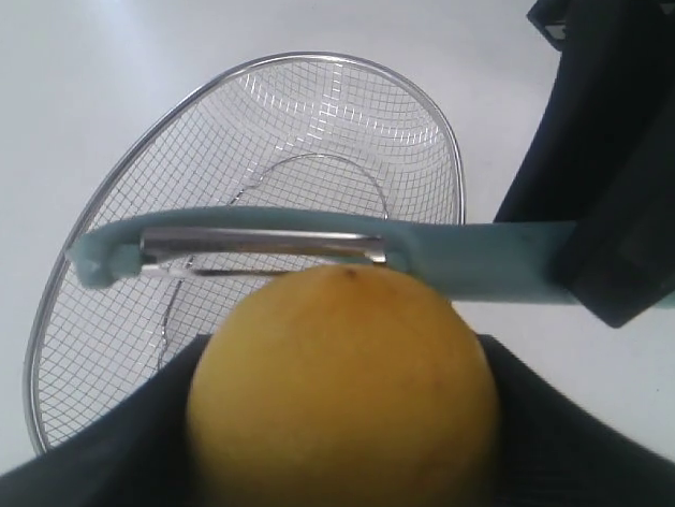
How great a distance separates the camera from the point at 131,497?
69 mm

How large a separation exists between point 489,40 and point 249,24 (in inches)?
8.33

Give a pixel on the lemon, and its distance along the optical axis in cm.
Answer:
[341, 388], 8.0 cm

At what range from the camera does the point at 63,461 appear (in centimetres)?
7.1

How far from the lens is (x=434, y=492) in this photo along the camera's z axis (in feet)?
0.259

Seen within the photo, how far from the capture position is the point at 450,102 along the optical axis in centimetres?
42.2

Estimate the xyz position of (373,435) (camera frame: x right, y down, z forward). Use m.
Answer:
(0.005, 0.026, 0.078)

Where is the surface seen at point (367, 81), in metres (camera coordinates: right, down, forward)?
(0.021, -0.121, 0.366)

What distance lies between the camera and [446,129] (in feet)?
1.098

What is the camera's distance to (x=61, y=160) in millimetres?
409

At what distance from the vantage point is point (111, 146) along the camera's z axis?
412mm

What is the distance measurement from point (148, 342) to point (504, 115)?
1.020 ft

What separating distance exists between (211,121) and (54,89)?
0.577 feet

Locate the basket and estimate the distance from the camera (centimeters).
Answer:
(263, 135), 38.2 centimeters

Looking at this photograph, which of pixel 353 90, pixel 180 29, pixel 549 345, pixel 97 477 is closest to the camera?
pixel 97 477

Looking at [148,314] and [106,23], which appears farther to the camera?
[106,23]

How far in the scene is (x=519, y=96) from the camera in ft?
1.391

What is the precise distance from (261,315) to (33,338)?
242 mm
